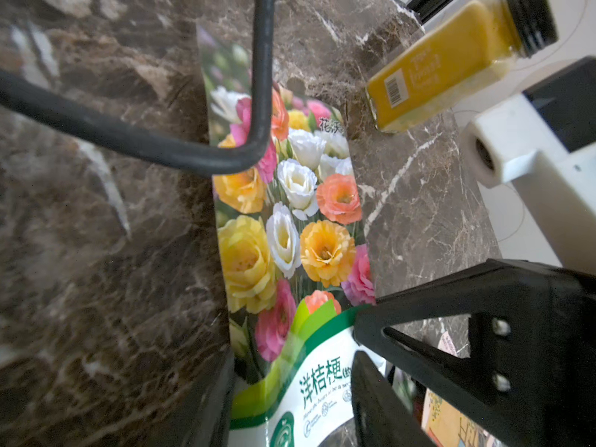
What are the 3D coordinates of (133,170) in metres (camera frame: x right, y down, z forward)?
(-0.062, -0.019, 0.092)

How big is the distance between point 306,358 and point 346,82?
18.6 cm

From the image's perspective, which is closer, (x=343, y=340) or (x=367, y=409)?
(x=367, y=409)

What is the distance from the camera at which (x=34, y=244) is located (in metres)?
0.071

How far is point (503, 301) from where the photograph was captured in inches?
4.08

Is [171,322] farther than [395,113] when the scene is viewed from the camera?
No

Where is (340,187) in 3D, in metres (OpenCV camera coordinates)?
(0.026, -0.021, 0.157)

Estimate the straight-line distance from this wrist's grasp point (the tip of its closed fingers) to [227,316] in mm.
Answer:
31

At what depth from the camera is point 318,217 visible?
14.1 centimetres

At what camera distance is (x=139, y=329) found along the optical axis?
0.274ft

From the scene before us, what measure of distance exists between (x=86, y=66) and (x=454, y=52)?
0.200 metres

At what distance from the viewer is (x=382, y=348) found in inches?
5.23

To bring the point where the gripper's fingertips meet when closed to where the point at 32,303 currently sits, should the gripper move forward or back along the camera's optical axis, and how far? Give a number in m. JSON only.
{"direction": "back", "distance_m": 0.026}

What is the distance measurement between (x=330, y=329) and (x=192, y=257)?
3.05 inches

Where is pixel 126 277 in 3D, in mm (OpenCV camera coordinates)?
(-59, 17, 84)

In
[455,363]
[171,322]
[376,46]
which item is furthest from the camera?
[376,46]

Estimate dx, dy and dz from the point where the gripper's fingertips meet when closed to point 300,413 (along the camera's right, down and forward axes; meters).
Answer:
(0.004, 0.026, 0.013)

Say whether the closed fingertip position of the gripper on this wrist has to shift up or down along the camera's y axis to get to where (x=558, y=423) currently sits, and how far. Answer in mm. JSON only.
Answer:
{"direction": "down", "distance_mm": 19}

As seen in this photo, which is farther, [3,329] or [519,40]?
[519,40]

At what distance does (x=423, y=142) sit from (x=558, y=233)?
0.178m

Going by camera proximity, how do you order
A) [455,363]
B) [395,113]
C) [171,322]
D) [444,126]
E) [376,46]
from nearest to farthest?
[171,322], [455,363], [395,113], [376,46], [444,126]

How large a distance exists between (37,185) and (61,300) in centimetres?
3.4

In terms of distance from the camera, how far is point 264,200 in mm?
111

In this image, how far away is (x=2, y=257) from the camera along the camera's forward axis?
6.7cm

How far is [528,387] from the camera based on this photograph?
9.8 centimetres

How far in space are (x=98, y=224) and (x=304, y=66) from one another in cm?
15.2

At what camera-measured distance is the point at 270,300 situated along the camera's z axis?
0.329 feet
